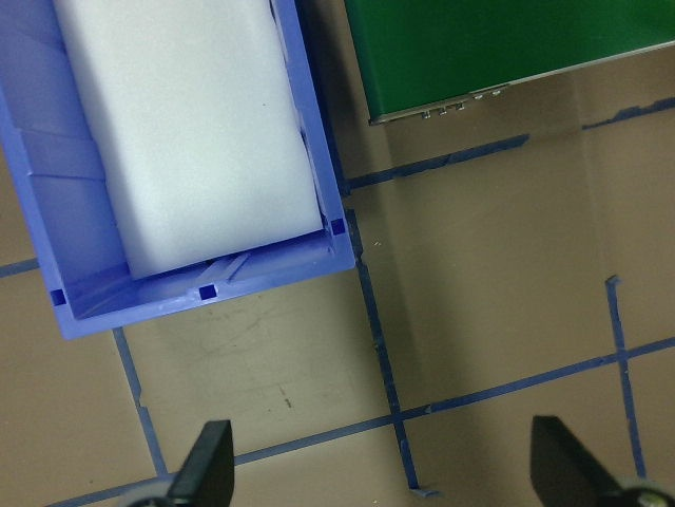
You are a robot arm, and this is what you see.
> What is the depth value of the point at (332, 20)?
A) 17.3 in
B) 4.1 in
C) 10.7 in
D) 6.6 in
A)
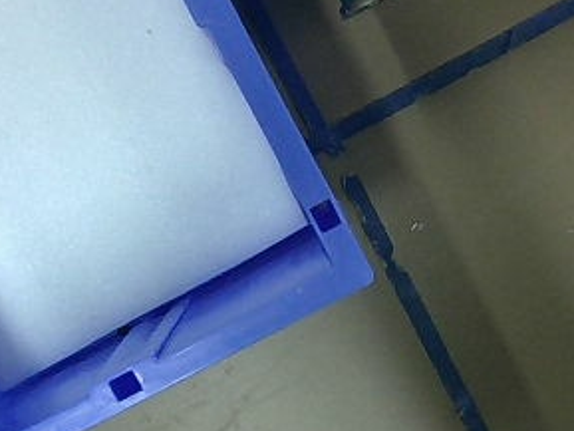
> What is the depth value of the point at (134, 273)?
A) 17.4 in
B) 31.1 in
A)
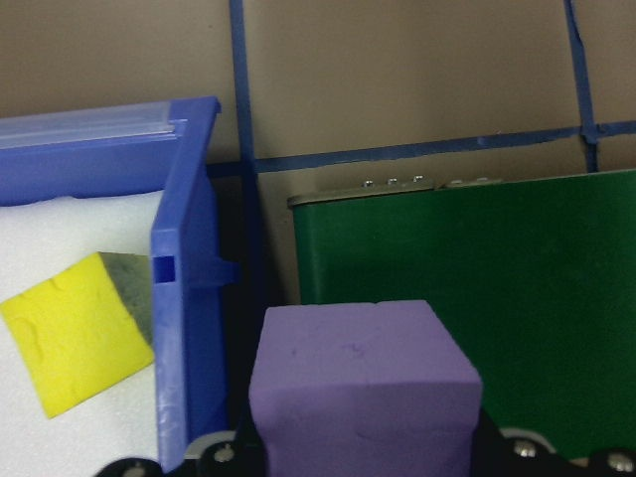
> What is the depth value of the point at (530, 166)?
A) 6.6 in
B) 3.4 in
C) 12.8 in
C)
